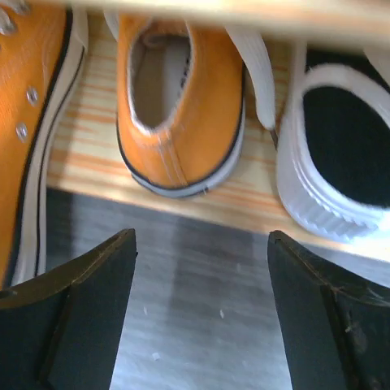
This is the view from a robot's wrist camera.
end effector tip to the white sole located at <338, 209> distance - 6.1 centimetres.
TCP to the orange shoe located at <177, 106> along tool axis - 2.2 centimetres.
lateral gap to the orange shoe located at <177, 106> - 0.8 centimetres to the left.
